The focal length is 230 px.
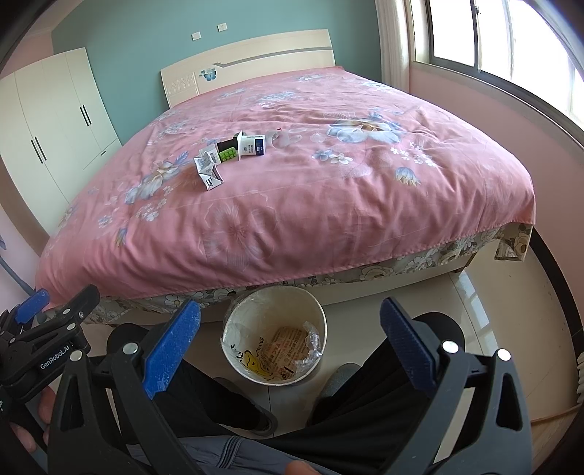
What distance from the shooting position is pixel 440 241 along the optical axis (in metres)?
0.415

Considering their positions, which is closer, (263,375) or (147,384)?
(147,384)

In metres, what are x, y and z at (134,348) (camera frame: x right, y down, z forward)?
(-0.061, 0.043, 0.065)

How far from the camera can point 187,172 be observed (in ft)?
1.696

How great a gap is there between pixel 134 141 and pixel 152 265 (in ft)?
4.168

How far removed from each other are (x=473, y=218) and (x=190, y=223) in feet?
1.997

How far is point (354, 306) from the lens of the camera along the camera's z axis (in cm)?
79.0

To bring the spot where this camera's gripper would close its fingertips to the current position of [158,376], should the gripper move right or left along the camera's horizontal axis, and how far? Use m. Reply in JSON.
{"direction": "left", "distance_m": 0.052}

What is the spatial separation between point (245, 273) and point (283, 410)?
0.508 meters

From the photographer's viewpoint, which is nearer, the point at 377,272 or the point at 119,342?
the point at 119,342

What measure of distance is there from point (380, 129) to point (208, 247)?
51.8 cm

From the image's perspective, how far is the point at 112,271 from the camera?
0.387 m

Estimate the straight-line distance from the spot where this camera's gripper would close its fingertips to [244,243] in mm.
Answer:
275

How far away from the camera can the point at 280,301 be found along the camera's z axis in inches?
23.56

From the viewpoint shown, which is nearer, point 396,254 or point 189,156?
point 396,254

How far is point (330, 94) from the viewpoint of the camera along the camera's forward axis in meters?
0.885

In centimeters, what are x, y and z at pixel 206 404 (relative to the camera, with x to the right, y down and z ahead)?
(-19.3, 38.2, 38.7)

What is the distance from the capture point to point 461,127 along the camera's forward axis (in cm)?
50.3

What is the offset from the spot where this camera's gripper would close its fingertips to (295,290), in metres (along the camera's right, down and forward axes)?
(0.013, 0.090, 0.414)

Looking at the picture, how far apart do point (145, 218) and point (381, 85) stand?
53.58 inches

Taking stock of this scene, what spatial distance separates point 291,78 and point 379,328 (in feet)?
5.990

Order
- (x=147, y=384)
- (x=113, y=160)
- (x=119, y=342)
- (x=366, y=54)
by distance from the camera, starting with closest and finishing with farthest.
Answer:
1. (x=147, y=384)
2. (x=119, y=342)
3. (x=113, y=160)
4. (x=366, y=54)

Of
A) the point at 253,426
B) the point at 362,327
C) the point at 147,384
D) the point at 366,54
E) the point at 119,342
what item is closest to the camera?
the point at 147,384

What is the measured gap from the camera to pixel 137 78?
1.557 m

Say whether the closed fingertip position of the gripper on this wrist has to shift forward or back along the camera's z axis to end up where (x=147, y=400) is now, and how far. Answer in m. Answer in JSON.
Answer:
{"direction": "back", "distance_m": 0.087}

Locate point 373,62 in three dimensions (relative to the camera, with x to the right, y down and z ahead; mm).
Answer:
(914, -1913, 1734)

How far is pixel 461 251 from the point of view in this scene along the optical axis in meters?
0.493
